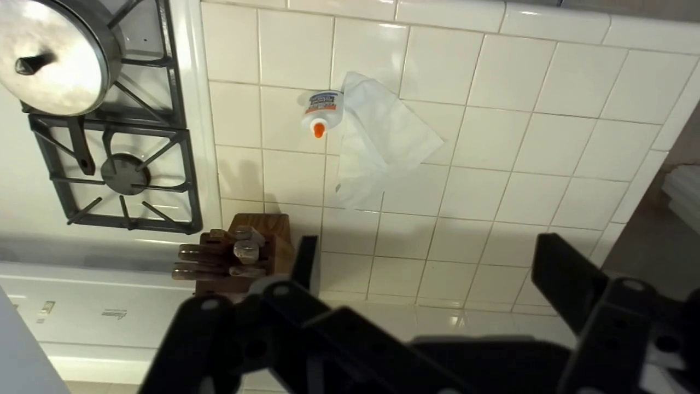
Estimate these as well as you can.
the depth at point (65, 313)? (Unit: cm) 67
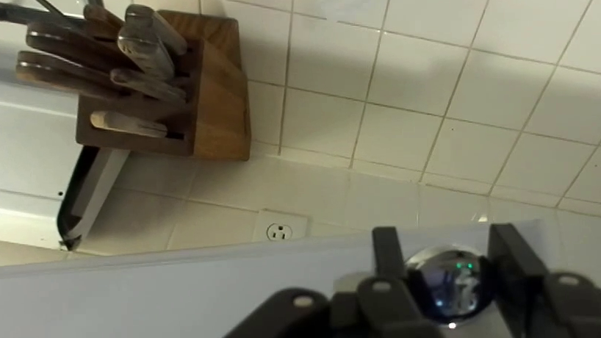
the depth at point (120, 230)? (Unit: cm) 74
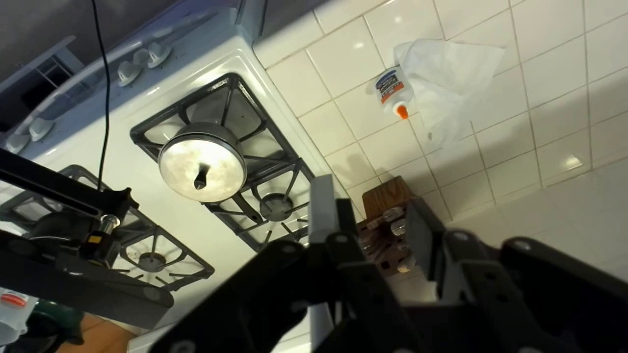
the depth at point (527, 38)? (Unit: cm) 64
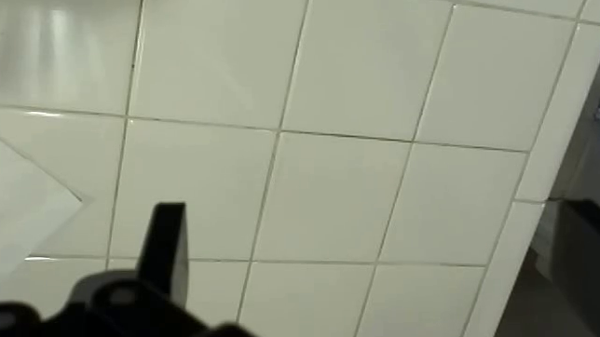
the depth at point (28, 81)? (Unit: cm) 43
